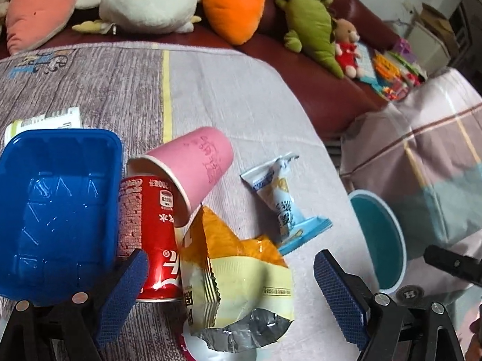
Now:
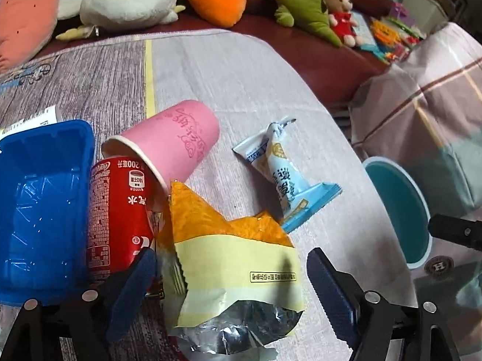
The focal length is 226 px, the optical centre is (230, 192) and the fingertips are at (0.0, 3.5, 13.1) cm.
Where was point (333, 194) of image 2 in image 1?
[324, 227]
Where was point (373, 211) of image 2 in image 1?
[354, 243]
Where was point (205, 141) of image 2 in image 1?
[222, 169]
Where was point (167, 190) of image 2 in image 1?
[190, 211]
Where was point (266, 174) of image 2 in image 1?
[269, 203]
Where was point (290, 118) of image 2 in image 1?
[293, 154]
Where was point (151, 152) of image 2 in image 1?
[182, 177]
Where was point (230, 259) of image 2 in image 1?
[250, 276]
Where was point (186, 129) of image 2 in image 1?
[209, 157]
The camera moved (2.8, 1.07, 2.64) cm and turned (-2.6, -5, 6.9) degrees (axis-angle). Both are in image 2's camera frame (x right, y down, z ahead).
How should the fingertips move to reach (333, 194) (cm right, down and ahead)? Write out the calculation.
Same point in image 1: (324, 227)
Lens distortion: small
With the camera's turn undone = (324, 227) rotated by (2.6, 5, -6.9) degrees = (351, 205)
Shift in x = 351 − 333 = 18 px
Pixels from centre = 351 − 230 = 121 px
Depth = (focal length × move right − pixels from centre × move ahead) / shift = (226 × 2.8 − 121 × 2.64) / 18 = (632.8 − 319.44) / 18 = 313.36 / 18 = 17.4 cm
Right of the camera ≈ 8.6 cm
Down from the camera ≈ 0.2 cm
From the fingertips = (right, down, depth) − fingertips = (8.6, 0.2, 17.4) − (0.0, 3.5, 13.1) = (8.6, -3.3, 4.3) cm
Would closing now pinch that exact spot? no
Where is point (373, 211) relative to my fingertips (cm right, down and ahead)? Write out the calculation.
Same point in image 1: (354, 243)
Lens distortion: too large to triangulate
Depth by eye ≈ 23.4 cm
Right of the camera ≈ 17.4 cm
Down from the camera ≈ 2.3 cm
From the fingertips = (right, down, depth) − fingertips = (17.4, 2.3, 23.4) − (0.0, 3.5, 13.1) = (17.4, -1.2, 10.3) cm
Would closing now pinch that exact spot? no
